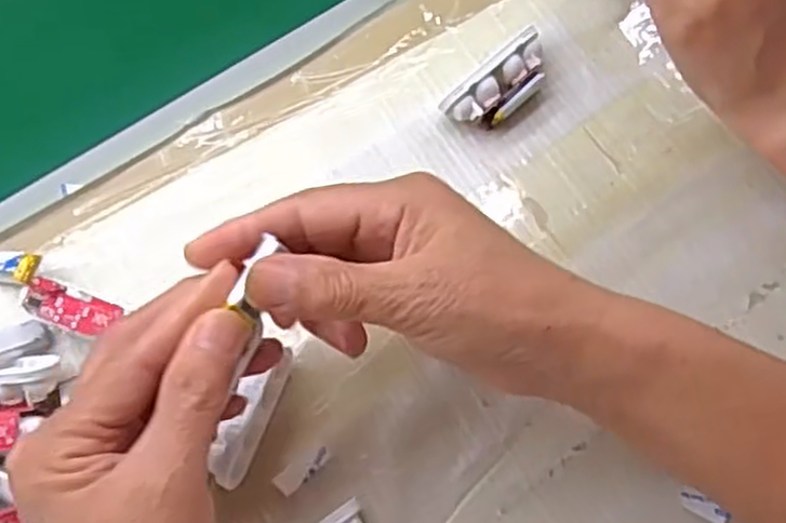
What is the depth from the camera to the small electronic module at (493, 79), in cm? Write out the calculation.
Opposite edges: (446, 117), (539, 36)
Real size across the view ≈ 6.1 cm
Apparent size = √((539 - 446)² + (117 - 36)²) = 123 px
Focal length ≈ 790 px
Distance = focal length · real size / apparent size = 790 · 6.1 / 123 = 39.2 cm
